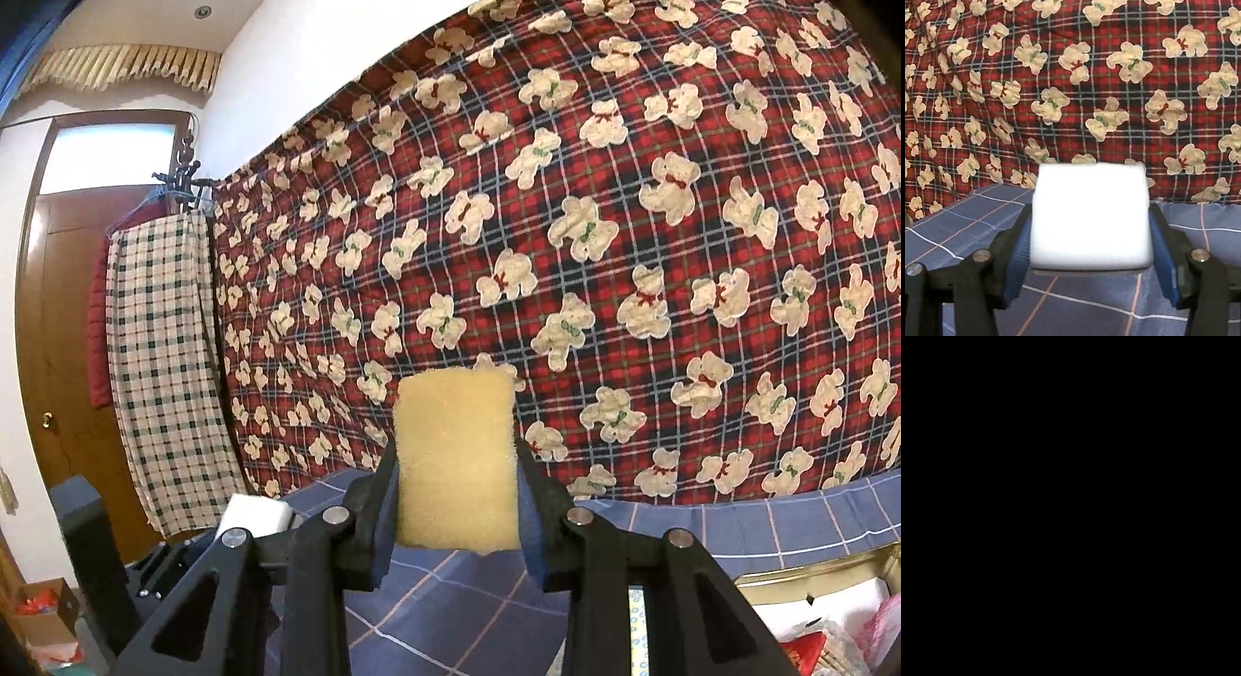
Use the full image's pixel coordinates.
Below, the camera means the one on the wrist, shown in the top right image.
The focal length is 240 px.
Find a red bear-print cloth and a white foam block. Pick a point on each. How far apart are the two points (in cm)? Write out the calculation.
Red bear-print cloth: pixel (1137, 37), depth: about 37.3 cm
White foam block: pixel (1092, 214), depth: about 10.5 cm
Gap across the image: about 23.2 cm
Depth gap = 37.3 - 10.5 = 26.8 cm
Distance = sqrt(gap across the image^2 + depth gap^2) = sqrt(23.2^2 + 26.8^2) = 35.4 cm
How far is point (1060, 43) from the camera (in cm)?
41.2
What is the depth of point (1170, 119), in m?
0.393
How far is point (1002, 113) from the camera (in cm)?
47.5
